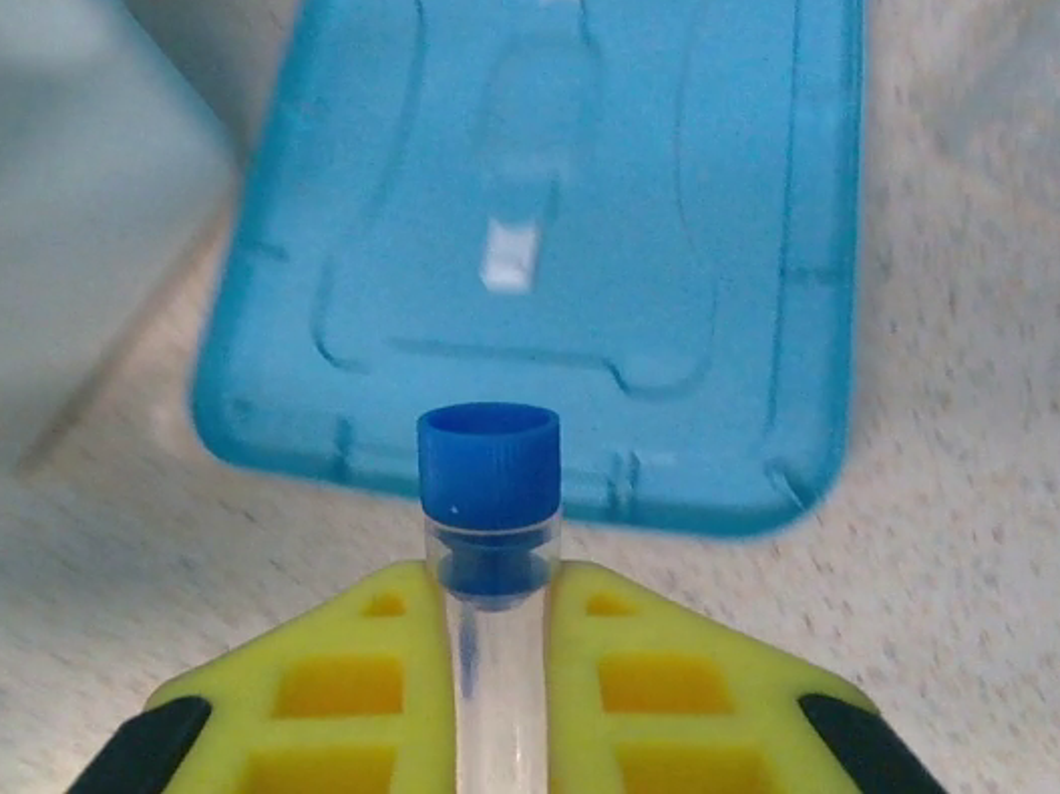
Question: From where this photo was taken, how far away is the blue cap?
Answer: approximately 83mm

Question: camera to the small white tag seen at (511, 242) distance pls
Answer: approximately 310mm

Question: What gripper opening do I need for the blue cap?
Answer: approximately 16mm

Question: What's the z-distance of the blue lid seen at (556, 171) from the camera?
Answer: approximately 315mm

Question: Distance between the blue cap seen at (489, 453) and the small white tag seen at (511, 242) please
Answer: approximately 231mm

